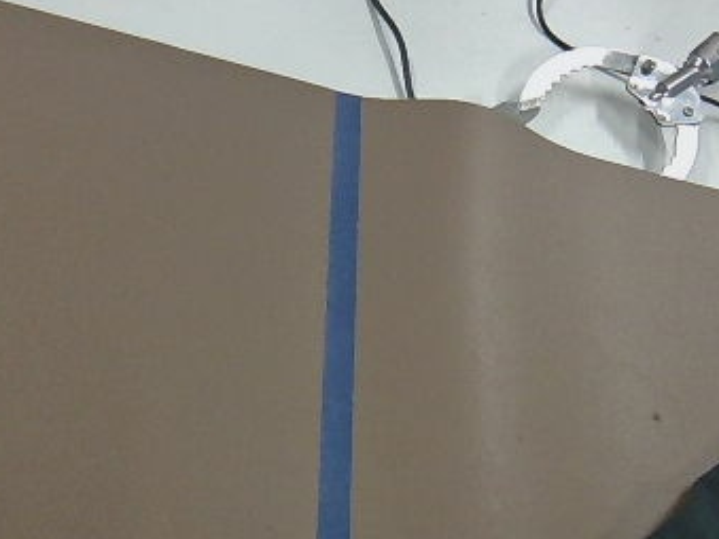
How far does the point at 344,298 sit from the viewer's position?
0.332 metres

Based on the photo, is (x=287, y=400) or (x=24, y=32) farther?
(x=24, y=32)

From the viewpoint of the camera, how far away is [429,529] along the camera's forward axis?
0.298 meters

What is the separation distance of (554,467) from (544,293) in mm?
69

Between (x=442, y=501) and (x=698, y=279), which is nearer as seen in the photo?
(x=442, y=501)

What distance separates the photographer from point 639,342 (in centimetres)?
36.5

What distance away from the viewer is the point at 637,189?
406 mm

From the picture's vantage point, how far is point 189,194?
1.094ft

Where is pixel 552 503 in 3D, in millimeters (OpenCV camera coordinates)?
(63, 77, 317)

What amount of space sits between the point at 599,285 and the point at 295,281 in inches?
4.73

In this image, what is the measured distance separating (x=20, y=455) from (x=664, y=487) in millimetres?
210

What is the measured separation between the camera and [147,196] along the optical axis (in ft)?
1.075

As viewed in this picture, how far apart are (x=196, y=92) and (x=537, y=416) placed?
16.5 cm

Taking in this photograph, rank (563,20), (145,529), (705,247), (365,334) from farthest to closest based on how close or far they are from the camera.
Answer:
(563,20) > (705,247) > (365,334) > (145,529)

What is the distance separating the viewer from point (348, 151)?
1.196 feet

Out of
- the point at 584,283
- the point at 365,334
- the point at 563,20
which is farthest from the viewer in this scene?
the point at 563,20

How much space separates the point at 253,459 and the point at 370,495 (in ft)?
0.122

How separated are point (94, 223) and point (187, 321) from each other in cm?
4.3

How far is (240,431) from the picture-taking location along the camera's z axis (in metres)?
0.295

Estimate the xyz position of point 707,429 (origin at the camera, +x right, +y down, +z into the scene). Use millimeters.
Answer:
(128, 59, 354)

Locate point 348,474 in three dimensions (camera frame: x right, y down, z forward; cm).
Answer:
(-0.3, 6.3, 29.9)

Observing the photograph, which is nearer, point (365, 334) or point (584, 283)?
point (365, 334)

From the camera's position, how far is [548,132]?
22.13 inches
